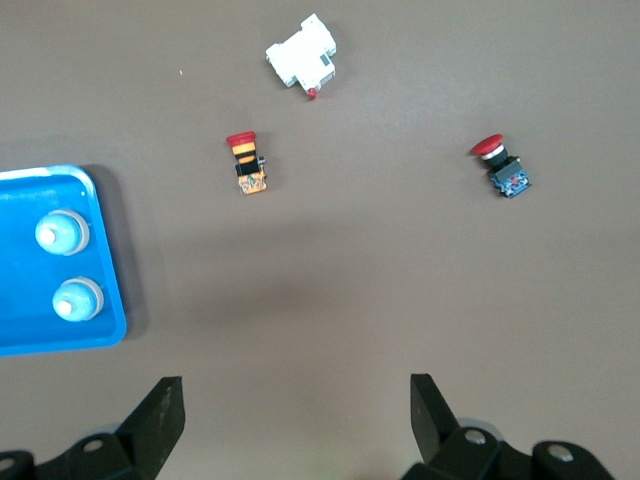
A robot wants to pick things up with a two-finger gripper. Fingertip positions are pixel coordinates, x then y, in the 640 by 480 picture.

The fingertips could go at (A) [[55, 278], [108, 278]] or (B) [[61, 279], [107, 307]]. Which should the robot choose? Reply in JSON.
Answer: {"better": "B", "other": "slips"}

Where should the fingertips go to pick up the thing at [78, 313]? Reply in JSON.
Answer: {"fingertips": [[67, 272], [99, 321]]}

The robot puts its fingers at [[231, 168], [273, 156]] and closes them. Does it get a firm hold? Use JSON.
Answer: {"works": true}

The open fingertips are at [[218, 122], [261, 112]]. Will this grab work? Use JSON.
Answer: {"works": false, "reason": "misses"}

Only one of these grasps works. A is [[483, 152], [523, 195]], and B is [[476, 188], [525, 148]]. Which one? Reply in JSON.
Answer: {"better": "B", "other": "finger_hits_object"}

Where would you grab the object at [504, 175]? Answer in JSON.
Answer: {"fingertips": [[479, 178], [520, 153]]}

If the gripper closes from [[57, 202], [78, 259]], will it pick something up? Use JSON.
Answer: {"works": true}

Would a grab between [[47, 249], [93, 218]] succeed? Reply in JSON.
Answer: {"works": true}

